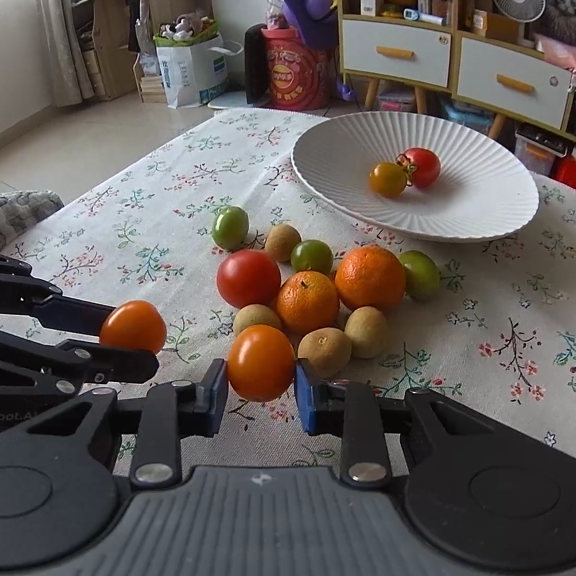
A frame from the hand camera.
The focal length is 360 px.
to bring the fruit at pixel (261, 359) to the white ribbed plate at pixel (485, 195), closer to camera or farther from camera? Farther.
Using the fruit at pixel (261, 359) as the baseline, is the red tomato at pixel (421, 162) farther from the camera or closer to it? Farther.
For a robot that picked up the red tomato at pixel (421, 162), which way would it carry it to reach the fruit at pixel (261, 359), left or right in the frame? Left.
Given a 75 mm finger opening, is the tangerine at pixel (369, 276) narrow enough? Yes.
